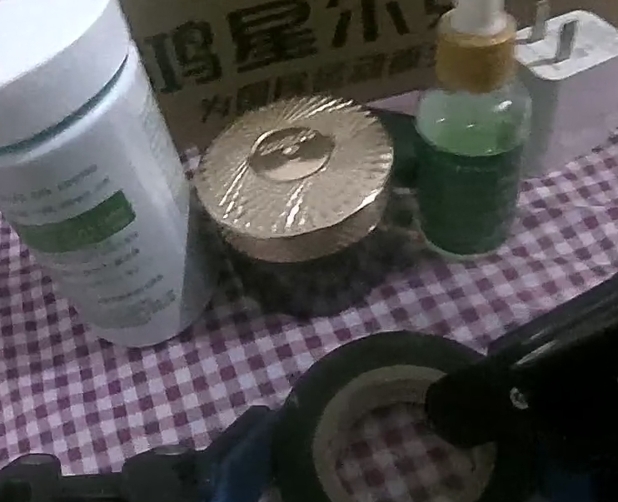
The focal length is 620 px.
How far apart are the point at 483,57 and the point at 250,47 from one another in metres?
0.098

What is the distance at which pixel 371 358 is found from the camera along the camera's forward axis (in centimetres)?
15.7

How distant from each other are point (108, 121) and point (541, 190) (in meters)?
0.143

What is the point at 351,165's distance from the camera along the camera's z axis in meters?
0.166

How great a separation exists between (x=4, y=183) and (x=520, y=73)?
0.150 m

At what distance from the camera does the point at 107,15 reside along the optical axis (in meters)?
0.123

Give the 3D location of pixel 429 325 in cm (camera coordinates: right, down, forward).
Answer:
(3.5, 2.2, 17.8)

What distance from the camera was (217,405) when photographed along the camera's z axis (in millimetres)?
173

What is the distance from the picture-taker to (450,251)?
19.2 cm

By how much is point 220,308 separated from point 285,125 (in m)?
0.060

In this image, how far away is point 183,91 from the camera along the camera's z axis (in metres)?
0.219

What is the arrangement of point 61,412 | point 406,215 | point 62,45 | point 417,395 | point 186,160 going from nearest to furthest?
point 62,45 → point 417,395 → point 61,412 → point 406,215 → point 186,160

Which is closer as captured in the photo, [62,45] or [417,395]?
[62,45]

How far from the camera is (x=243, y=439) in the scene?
130 mm

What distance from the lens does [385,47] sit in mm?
222

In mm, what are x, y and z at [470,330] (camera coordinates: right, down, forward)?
(46, 23, 175)

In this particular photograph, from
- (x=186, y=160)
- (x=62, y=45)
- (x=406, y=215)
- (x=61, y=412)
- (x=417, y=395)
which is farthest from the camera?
(x=186, y=160)

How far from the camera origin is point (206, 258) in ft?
0.611

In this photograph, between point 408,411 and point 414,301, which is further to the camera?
point 414,301

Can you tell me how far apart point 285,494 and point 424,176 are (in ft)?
0.316

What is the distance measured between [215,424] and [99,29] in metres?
0.108

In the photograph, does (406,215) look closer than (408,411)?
No

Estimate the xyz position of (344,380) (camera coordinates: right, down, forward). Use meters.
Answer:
(0.009, 0.032, 0.155)
